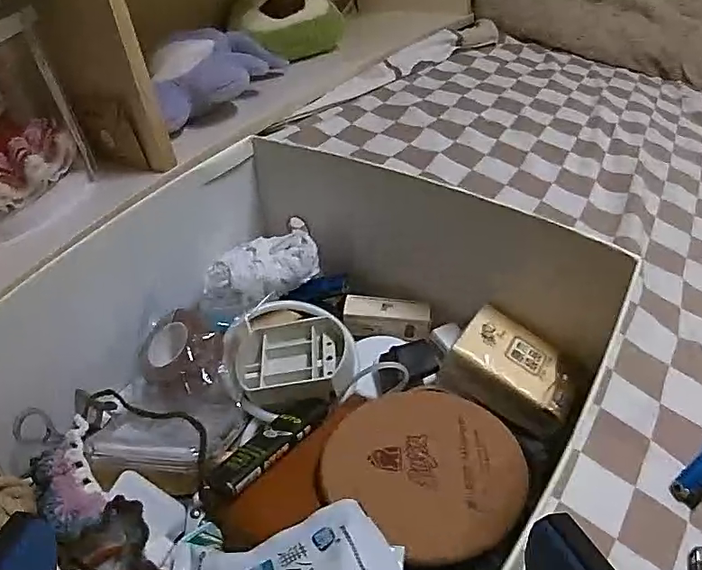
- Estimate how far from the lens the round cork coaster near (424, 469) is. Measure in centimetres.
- 24.2 cm
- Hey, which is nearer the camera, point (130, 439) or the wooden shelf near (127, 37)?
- Point (130, 439)
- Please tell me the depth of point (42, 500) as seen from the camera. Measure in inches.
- 9.0 in
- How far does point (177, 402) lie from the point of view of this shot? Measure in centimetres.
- 27.0 cm
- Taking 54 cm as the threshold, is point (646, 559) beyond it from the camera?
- Nope
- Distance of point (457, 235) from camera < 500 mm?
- Yep
